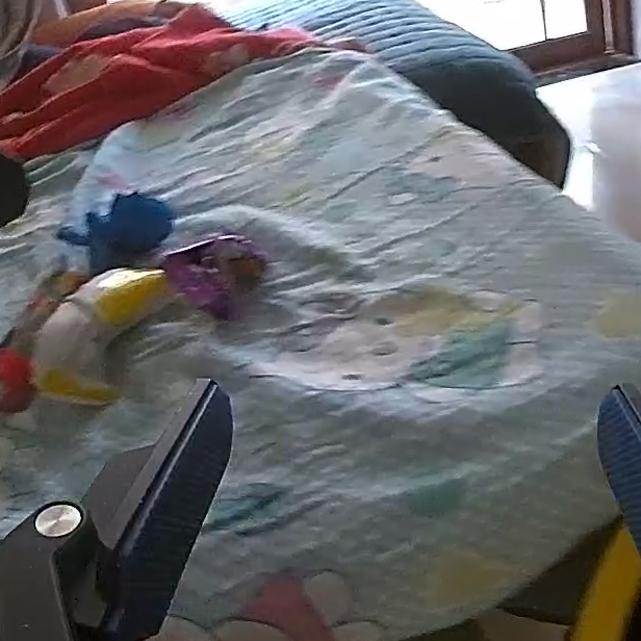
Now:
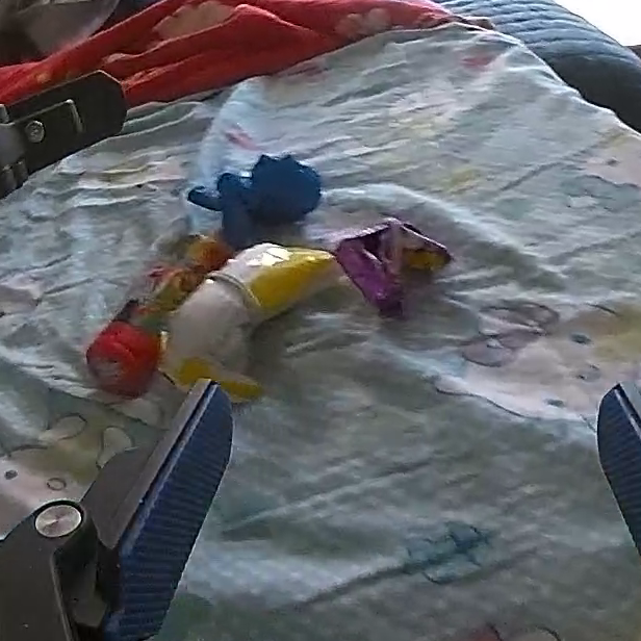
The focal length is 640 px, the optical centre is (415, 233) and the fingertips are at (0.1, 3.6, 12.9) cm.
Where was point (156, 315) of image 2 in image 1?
[26, 339]
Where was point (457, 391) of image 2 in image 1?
[262, 374]
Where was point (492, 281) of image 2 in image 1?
[311, 279]
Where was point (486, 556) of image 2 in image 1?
[280, 509]
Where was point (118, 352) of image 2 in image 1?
[1, 375]
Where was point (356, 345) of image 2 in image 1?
[187, 346]
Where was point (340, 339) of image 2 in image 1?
[176, 342]
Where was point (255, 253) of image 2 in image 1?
[105, 277]
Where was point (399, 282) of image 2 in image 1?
[228, 289]
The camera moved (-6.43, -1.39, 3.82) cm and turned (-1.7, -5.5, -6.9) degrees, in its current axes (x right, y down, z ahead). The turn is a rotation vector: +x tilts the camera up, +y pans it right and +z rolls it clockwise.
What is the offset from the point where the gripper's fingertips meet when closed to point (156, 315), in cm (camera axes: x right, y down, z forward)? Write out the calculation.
In image 1: (26, 339)
Lens distortion: too large to triangulate
Depth ≈ 28.6 cm
Right of the camera ≈ -12.4 cm
Down from the camera ≈ 3.9 cm
Offset = (right, down, depth) - fingertips = (-12.4, 3.9, 28.6) - (0.1, 3.6, 12.9) = (-12.5, 0.3, 15.7) cm
Between the fingers? no
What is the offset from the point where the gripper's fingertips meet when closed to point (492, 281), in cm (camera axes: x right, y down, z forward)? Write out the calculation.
In image 1: (311, 279)
Lens distortion: small
Without the rotation = (311, 279) rotated by (1.7, 5.5, 6.9) degrees = (370, 251)
Shift in x = 370 - 492 = -122 px
Pixels from centre = 370 - 415 = -45 px
Depth = (focal length × move right - pixels from centre × move ahead) / shift = (640 × (-6.43) - (-45) × 3.82) / (-122) = (-4115.2 - (-171.9)) / (-122) = -3943.3 / (-122) = 32.3 cm
Right of the camera = (x - centre x) × depth / focal length = (492 - 415) × 32.3 / 640 = 3.9 cm
Down from the camera = (y - centre y) × depth / focal length = (281 - 233) × 32.3 / 640 = 2.4 cm
Offset = (right, down, depth) - fingertips = (3.9, 2.4, 32.3) - (0.1, 3.6, 12.9) = (3.8, -1.2, 19.4) cm
Between the fingers? no
